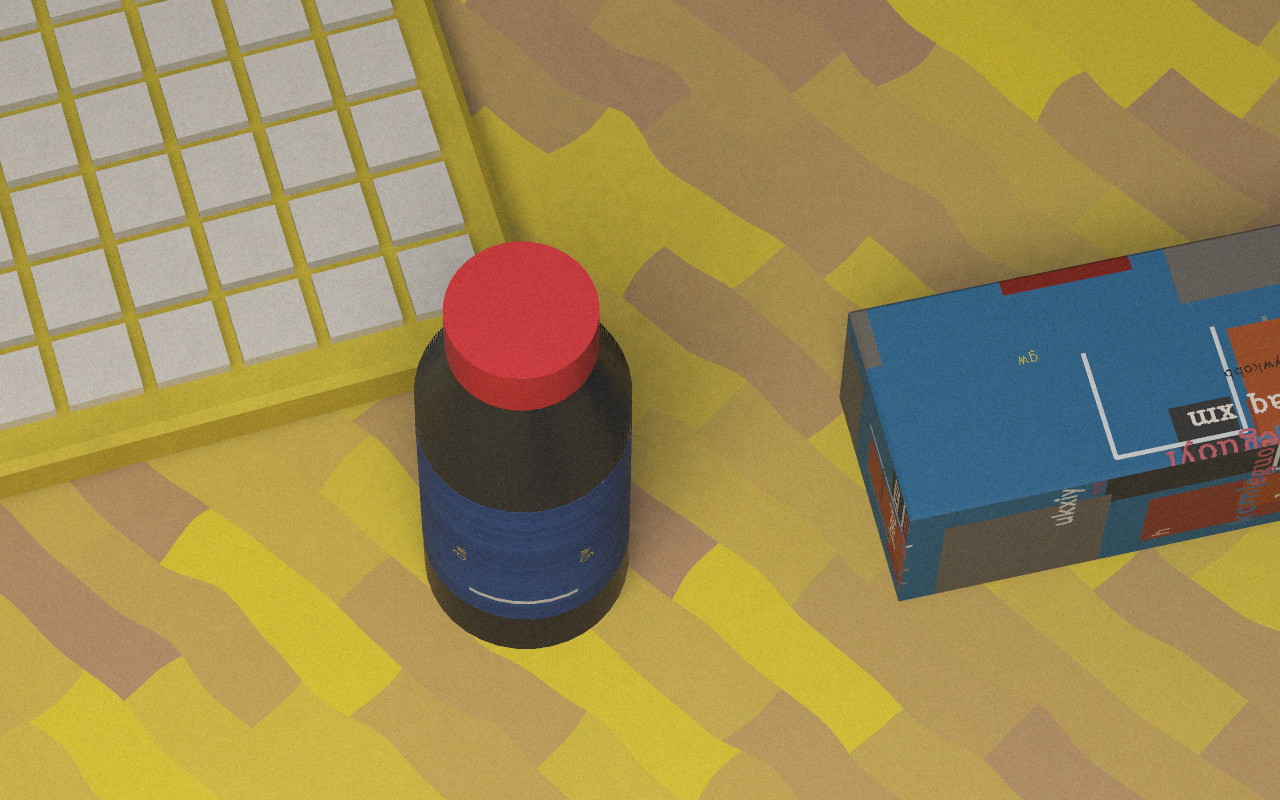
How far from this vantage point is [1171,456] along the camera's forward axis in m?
0.960

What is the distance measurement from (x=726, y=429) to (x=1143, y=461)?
0.097m

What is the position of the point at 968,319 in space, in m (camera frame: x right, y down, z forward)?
(0.068, -0.017, 0.974)

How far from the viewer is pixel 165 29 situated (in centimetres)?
103.2

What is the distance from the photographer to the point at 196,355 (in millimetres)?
994

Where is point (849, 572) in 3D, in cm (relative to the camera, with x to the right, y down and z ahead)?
(4.4, 3.6, 99.1)

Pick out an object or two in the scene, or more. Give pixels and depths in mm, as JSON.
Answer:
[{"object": "bottle", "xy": [524, 450], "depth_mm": 909}]

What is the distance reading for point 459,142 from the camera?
3.355ft

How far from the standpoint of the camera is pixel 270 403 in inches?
39.15

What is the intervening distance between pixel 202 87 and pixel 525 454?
15.8 centimetres

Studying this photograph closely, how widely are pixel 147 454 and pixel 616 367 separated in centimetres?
12.8

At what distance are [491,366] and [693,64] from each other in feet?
0.584

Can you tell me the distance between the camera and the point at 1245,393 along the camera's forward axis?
96.7 cm

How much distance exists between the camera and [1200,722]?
0.976 metres

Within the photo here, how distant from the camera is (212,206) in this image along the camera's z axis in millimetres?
1011
